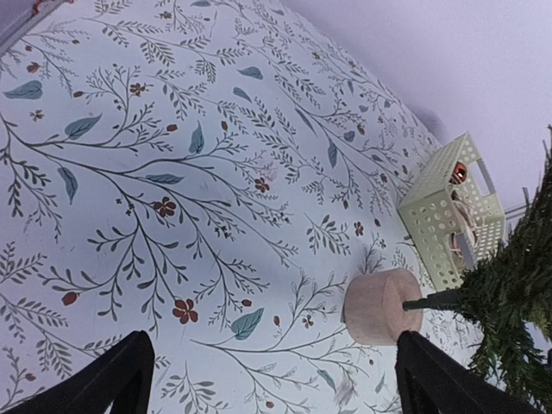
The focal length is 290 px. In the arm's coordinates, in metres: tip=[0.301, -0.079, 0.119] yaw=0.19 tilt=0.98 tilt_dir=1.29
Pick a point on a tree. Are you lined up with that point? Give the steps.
Tree: at (504, 293)
Where the gripper would land if lowered straight down: (180, 331)
Gap right in the image ≈ 0.146 m
Gap up in the image ≈ 0.012 m
Image right, in the arm's axes = (cos(yaw), sin(yaw)) = (cos(0.19), sin(0.19)) = (0.982, 0.189)
Image up, in the arm's axes = (-sin(yaw), cos(yaw)) = (-0.189, 0.982)
Move = gap right × image right + gap up × image up = 0.146 × (0.982, 0.189) + 0.012 × (-0.189, 0.982) = (0.141, 0.039) m
Goal = tip + move = (0.301, -0.079) + (0.141, 0.039) = (0.442, -0.040) m
Distance to move = √(0.141² + 0.039²) = 0.146 m
Lined up (within 0.02 m)? 0.146 ≥ 0.02, so no
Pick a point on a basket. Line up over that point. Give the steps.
Basket: at (428, 213)
Where the gripper would land if lowered straight down: (180, 331)
Gap right in the image ≈ 0.290 m
Gap up in the image ≈ 0.132 m
Image right, in the arm's axes = (cos(yaw), sin(yaw)) = (cos(0.19), sin(0.19)) = (0.982, 0.189)
Image up, in the arm's axes = (-sin(yaw), cos(yaw)) = (-0.189, 0.982)
Move = gap right × image right + gap up × image up = 0.290 × (0.982, 0.189) + 0.132 × (-0.189, 0.982) = (0.260, 0.184) m
Goal = tip + move = (0.301, -0.079) + (0.260, 0.184) = (0.561, 0.105) m
Distance to move = √(0.260² + 0.184²) = 0.319 m
Lined up to begin with (within 0.02 m)? 0.319 ≥ 0.02, so no
